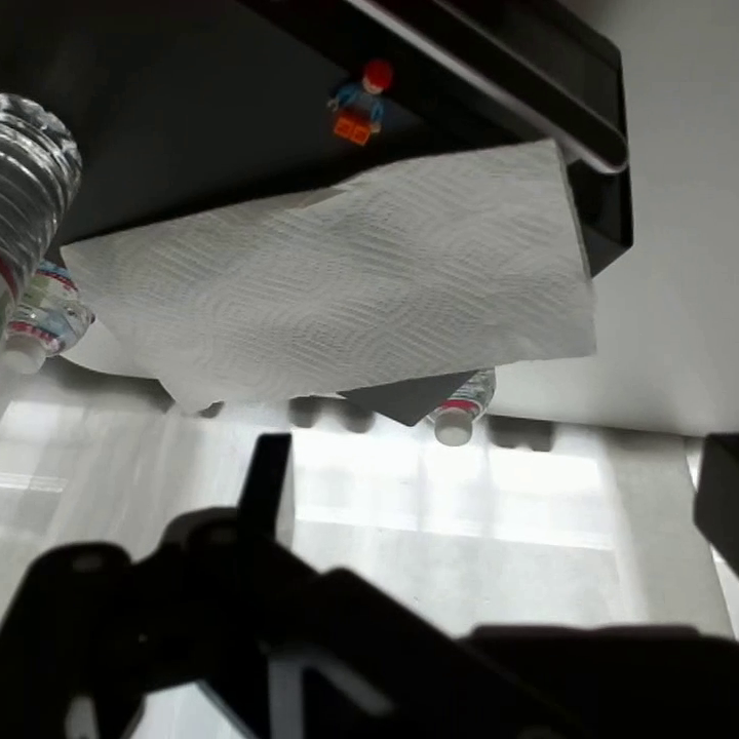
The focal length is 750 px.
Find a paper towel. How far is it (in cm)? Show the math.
Pixel: (399, 275)
Edge pixels: (98, 315), (582, 245)
Apparent span = √((582 − 98)² + (315 − 245)²) = 489 px
Actual span ≈ 28.0 cm
Depth = focal length × actual span ÷ apparent span = 750 × 28.0 ÷ 489 = 42.9 cm
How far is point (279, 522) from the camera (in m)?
0.13
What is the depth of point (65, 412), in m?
0.82
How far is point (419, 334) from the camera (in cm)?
44.0
